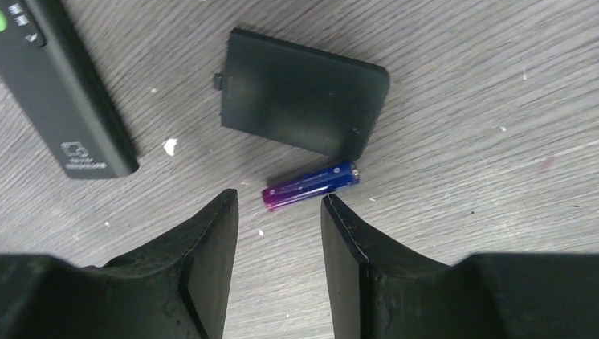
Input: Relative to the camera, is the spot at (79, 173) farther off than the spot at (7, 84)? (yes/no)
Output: Yes
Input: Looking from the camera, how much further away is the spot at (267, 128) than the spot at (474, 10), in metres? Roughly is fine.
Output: 0.03 m
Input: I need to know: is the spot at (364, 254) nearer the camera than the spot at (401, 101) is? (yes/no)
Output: Yes
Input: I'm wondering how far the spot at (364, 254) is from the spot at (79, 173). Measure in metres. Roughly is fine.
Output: 0.14 m
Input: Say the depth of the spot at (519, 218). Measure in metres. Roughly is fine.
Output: 0.15 m
